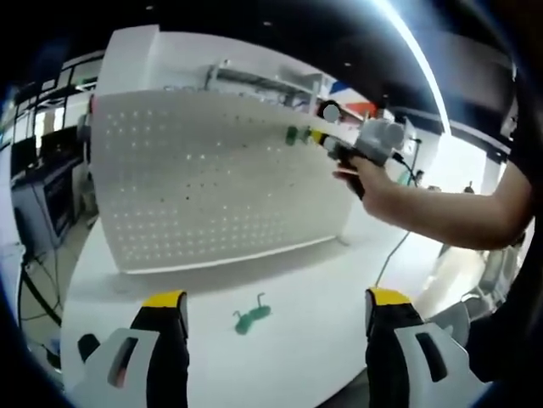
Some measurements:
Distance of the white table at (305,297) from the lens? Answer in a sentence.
The z-distance from the camera to the white table at (305,297) is 36.7 centimetres.
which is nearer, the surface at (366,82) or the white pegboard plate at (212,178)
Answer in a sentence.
Comparing how far the surface at (366,82) and the white pegboard plate at (212,178) are from the camera, the nearer is the white pegboard plate at (212,178).
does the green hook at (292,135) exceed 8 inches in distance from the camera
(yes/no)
yes
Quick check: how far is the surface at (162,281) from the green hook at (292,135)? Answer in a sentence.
Measured point to point, the surface at (162,281) and the green hook at (292,135) are 42.7 centimetres apart.
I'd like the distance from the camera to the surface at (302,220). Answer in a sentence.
Measured from the camera, the surface at (302,220) is 49.8 centimetres away.
